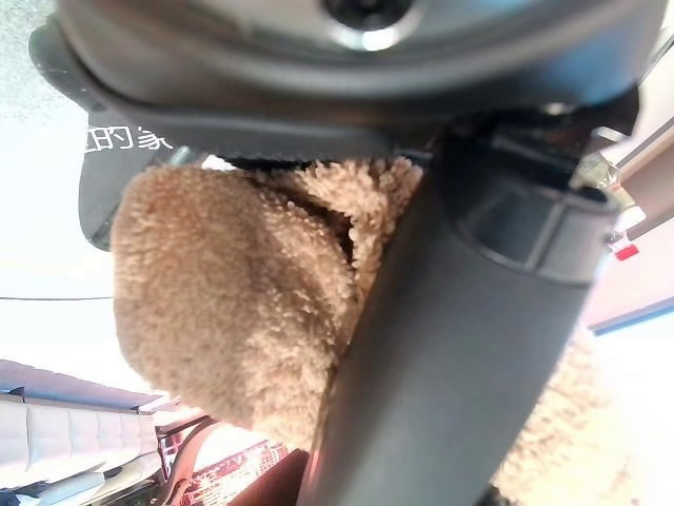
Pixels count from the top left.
(1) Depth estimate for the surface at (290, 426), please.
Solution: Approx. 7.9 cm.
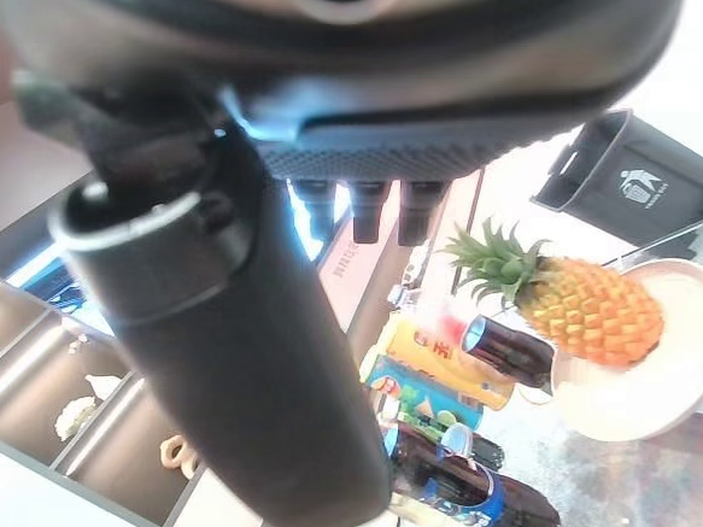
(2) Depth estimate for the surface at (331, 380), please.
Solution: Approx. 6.9 cm.
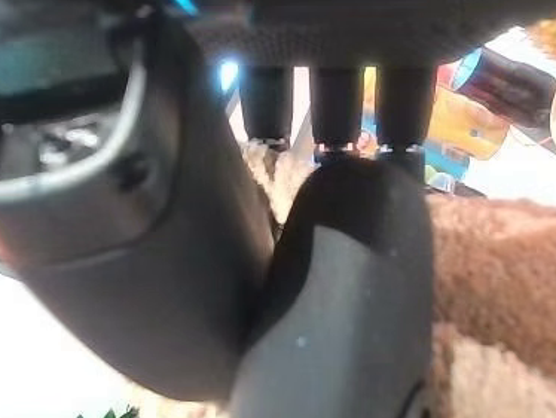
(3) Depth estimate for the surface at (225, 14), please.
Solution: Approx. 6.7 cm.
